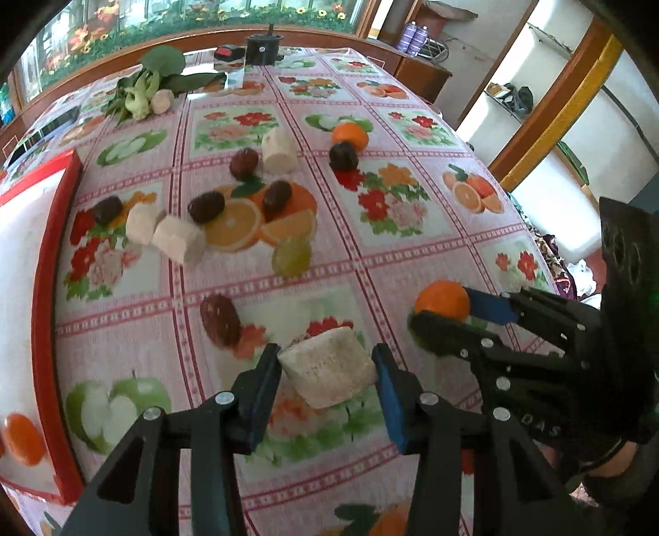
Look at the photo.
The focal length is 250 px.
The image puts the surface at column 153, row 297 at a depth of 129 mm.
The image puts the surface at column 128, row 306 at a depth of 121 mm.
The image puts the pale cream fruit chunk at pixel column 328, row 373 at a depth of 94 mm.
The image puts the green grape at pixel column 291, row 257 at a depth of 145 mm.
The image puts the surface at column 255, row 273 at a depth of 153 mm.
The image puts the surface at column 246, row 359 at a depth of 130 mm.
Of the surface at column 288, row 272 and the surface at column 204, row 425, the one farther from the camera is the surface at column 288, row 272.
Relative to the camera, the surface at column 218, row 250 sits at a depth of 153 mm.
